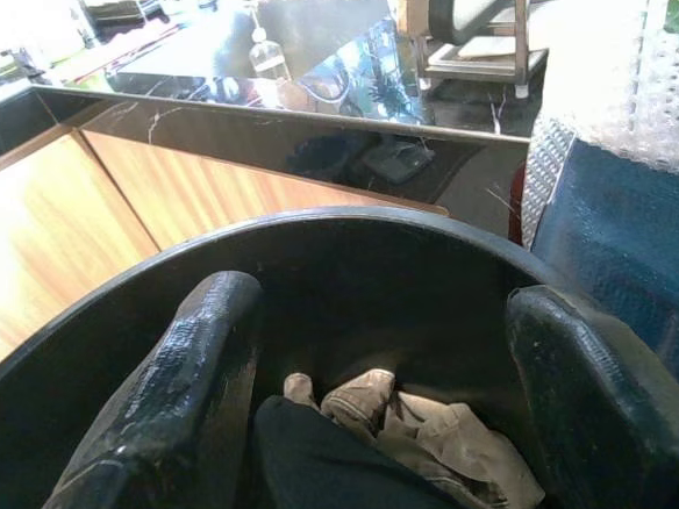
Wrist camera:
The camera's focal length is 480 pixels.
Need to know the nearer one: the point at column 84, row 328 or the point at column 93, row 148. the point at column 84, row 328
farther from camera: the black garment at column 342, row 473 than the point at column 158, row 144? nope
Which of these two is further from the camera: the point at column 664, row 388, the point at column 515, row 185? the point at column 515, row 185
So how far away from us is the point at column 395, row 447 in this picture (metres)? 0.29 m
